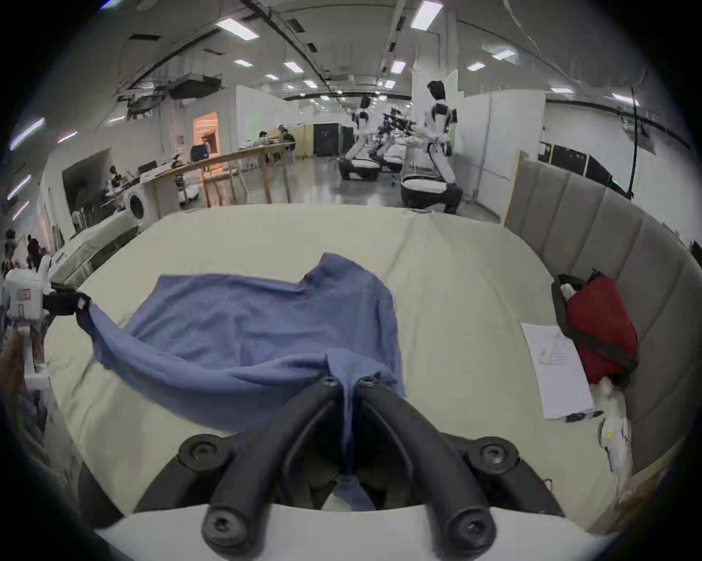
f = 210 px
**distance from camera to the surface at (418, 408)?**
It's about 0.238 meters away.

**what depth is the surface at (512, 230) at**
About 0.725 meters from the camera.

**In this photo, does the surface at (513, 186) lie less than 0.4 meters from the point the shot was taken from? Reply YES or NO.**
NO

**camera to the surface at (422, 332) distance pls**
0.342 meters.

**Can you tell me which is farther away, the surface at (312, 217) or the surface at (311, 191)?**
The surface at (311, 191) lies farther out.

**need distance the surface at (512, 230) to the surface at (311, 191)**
About 2.835 meters, straight-line.

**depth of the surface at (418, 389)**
I'd say 0.261 meters.

